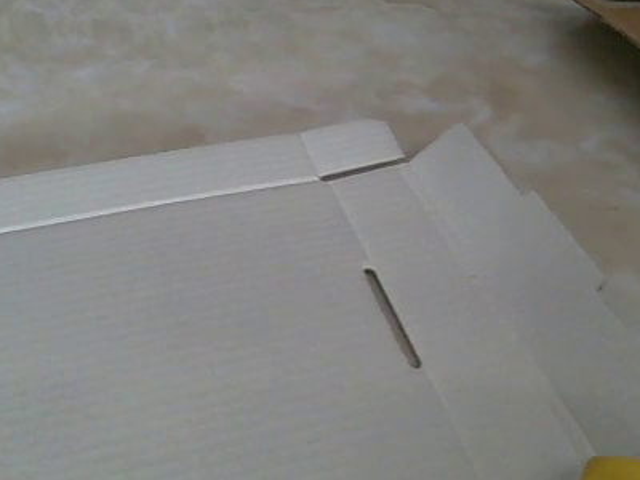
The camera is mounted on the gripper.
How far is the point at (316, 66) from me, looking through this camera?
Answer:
From the lens, the point at (316, 66) is about 30.2 centimetres away.
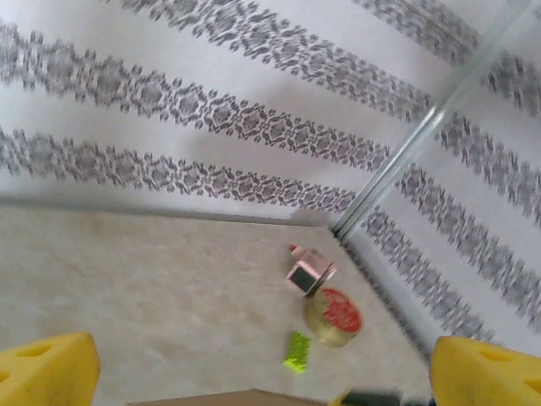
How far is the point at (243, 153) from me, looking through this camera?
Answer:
From the lens, the point at (243, 153) is about 69.9 centimetres away.
